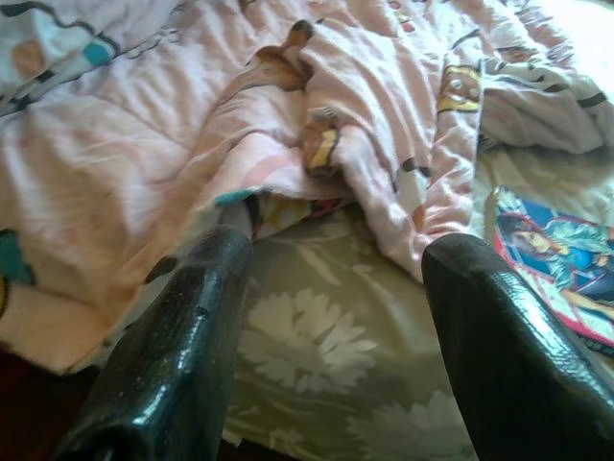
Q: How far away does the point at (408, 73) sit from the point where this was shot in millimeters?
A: It's roughly 434 millimeters from the lens.
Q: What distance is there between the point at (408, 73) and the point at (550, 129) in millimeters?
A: Straight line: 190 millimeters.
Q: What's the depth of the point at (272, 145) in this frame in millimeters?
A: Looks like 292 millimeters.
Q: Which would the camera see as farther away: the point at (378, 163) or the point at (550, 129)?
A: The point at (550, 129), by depth.
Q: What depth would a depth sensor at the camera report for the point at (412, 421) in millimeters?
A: 319 millimeters from the camera.
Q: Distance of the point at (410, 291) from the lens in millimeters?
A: Close to 318 millimeters.
